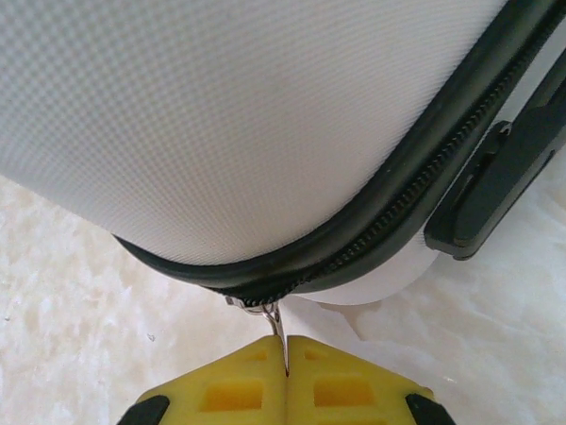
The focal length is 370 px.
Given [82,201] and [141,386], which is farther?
[141,386]

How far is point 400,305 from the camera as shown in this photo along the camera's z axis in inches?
7.03

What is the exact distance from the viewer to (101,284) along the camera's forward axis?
27.3 centimetres

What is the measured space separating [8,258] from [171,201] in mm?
369

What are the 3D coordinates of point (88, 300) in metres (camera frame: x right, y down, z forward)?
(-0.144, 0.065, 0.272)

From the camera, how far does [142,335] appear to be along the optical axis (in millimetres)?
237

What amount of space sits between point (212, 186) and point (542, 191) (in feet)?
0.57

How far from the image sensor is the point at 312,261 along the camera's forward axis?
80 millimetres

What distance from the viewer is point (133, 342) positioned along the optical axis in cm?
23.8

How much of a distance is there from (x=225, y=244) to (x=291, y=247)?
14mm

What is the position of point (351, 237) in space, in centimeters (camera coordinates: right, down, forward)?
(1.5, 0.5, 8.0)

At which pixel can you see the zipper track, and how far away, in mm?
[396, 212], 80 mm

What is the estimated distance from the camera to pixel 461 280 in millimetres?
172

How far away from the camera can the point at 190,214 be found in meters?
0.07

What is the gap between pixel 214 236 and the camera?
0.232 feet

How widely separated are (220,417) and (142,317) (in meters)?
0.21

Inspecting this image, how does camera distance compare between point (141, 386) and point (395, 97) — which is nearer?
point (395, 97)

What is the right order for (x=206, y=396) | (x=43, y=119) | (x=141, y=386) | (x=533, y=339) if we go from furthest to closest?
(x=141, y=386), (x=533, y=339), (x=206, y=396), (x=43, y=119)
